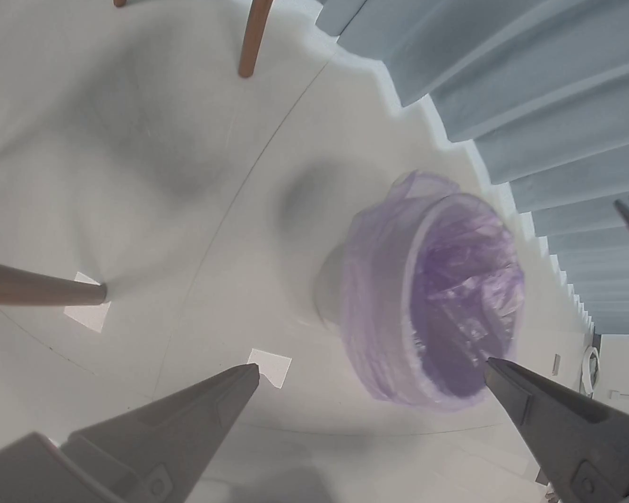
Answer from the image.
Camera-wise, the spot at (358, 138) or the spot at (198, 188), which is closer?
The spot at (198, 188)
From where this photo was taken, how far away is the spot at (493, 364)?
About 2.9 in
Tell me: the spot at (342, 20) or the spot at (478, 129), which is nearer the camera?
The spot at (342, 20)
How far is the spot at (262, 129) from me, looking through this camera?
About 15.7 in
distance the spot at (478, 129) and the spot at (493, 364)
About 25.5 in
